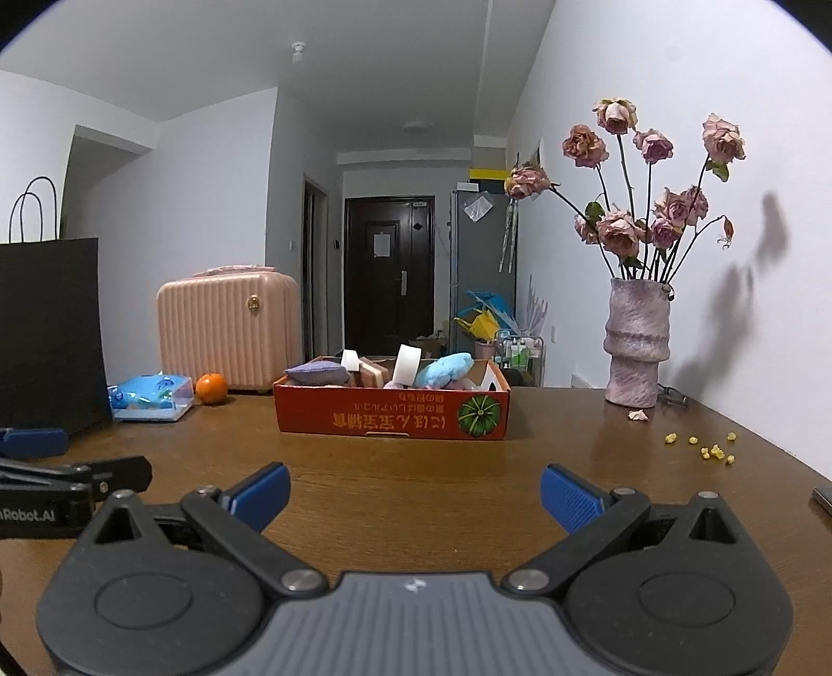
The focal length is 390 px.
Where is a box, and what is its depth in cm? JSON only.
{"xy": [353, 412], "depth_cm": 52.7}
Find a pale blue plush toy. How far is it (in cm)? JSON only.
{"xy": [452, 367], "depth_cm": 57.2}
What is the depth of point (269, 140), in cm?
255.8
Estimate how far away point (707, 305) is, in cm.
66.3
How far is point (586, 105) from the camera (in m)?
1.217
